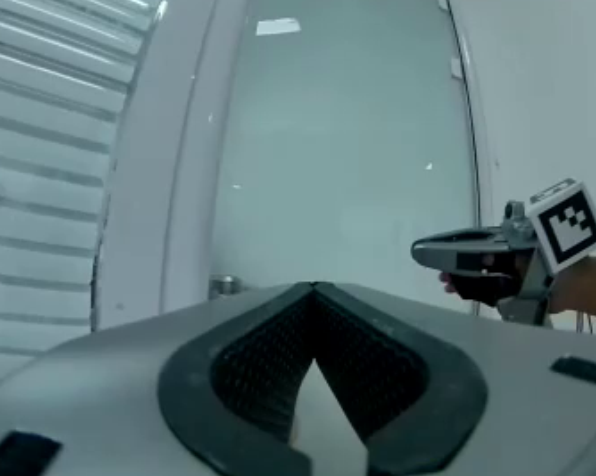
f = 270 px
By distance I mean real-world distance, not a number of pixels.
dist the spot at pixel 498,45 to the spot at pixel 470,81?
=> About 28.8 centimetres
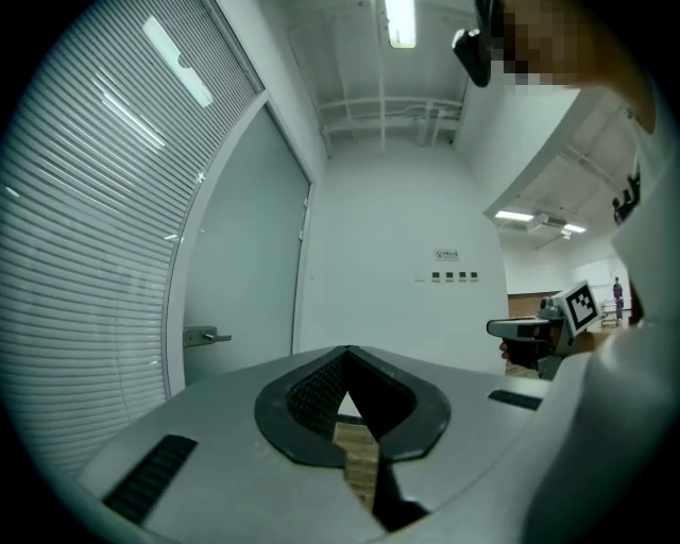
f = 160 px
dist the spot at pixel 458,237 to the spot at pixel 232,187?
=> About 189.8 centimetres
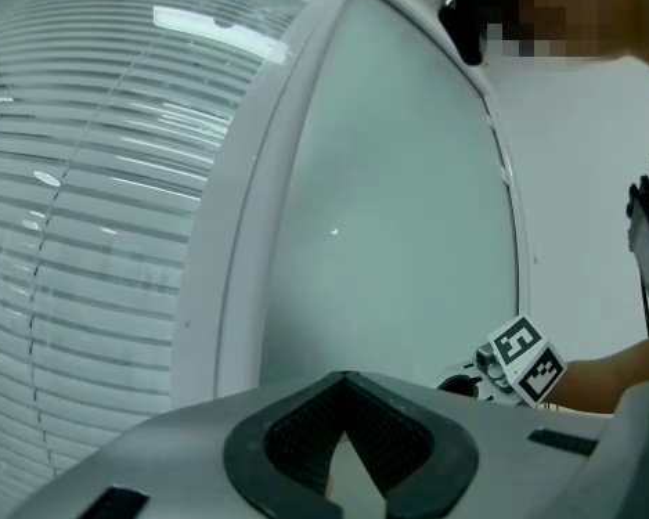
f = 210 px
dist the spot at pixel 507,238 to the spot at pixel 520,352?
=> About 73.0 centimetres
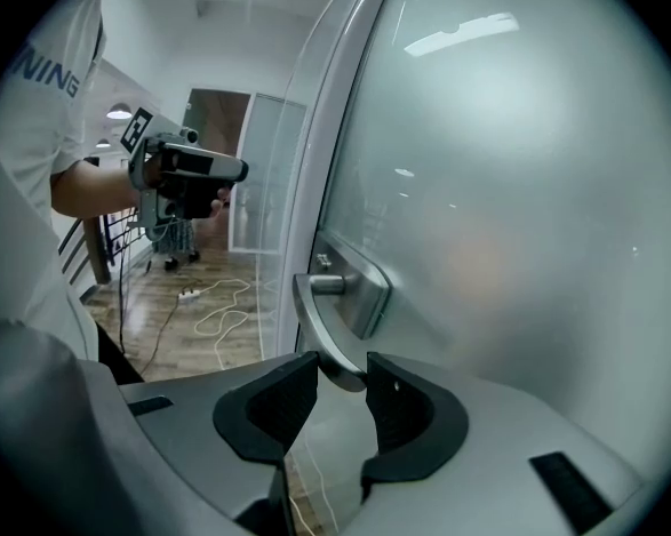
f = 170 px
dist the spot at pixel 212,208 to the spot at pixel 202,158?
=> About 7.2 centimetres
